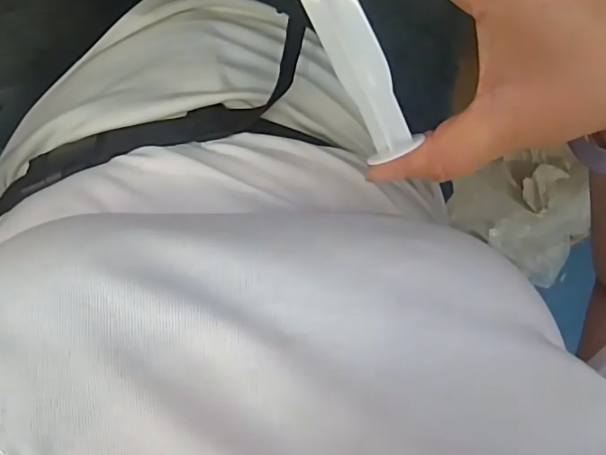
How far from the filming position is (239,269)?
177 mm

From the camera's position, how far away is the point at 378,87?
0.586 feet

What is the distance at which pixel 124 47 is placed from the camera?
0.30 metres

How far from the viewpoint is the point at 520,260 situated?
2.863 feet

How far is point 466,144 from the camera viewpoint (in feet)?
0.58
